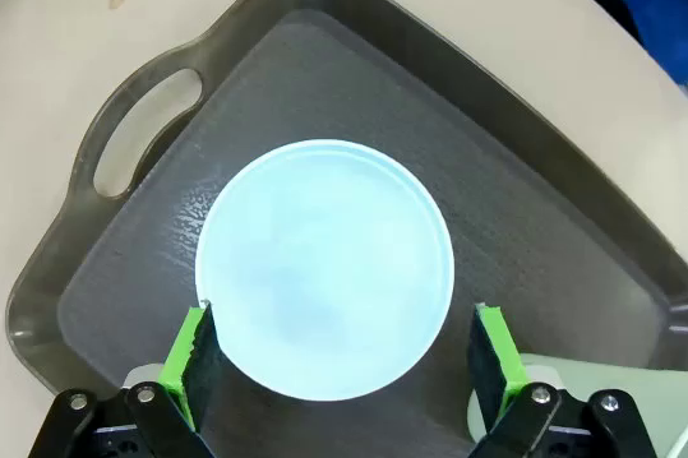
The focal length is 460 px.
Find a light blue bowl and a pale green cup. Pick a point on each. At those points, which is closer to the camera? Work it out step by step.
Light blue bowl: at (327, 265), depth ≈ 19.6 cm
Pale green cup: at (660, 402), depth ≈ 11.7 cm
Depths: 11.7 < 19.6
Closer: pale green cup
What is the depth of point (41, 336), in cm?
21.0
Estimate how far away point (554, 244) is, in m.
0.27
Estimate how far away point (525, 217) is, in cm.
26.7
